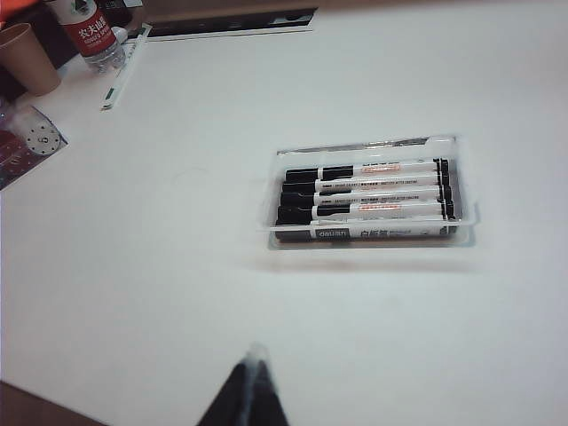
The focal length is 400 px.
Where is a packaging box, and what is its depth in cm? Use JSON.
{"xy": [461, 223], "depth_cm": 30.5}
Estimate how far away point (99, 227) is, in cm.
42.3
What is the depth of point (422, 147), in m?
0.35
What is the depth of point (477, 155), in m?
0.36
